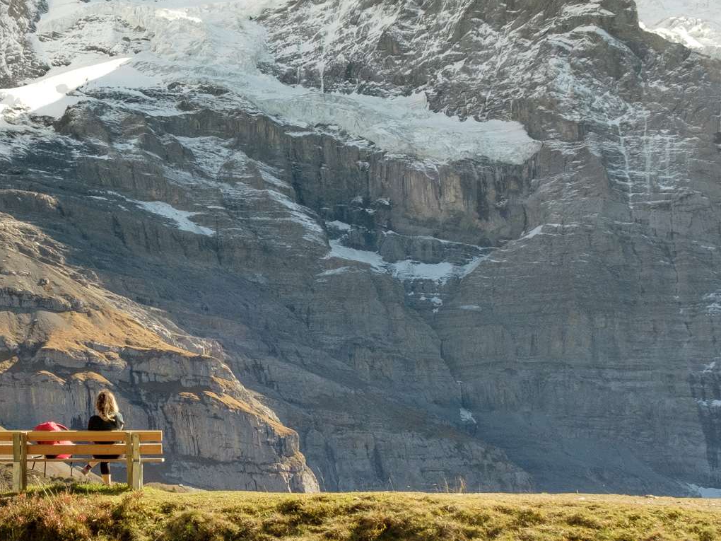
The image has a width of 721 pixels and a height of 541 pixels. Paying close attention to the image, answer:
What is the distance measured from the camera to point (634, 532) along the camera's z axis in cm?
2039

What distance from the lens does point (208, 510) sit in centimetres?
2195

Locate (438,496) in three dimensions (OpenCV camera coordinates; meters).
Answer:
(1.37, 4.03, 22.97)

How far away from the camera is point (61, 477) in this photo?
24037 mm

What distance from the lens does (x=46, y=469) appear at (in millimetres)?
24940

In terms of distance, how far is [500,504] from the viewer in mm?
22058

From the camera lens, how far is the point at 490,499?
22989 millimetres

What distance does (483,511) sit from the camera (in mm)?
21533

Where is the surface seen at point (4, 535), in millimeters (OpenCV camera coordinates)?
(-5938, 4437, 20866)

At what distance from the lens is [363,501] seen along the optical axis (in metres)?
22.6

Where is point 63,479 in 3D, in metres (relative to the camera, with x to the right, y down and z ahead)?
(-5.60, 3.95, 23.75)

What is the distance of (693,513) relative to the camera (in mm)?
21445
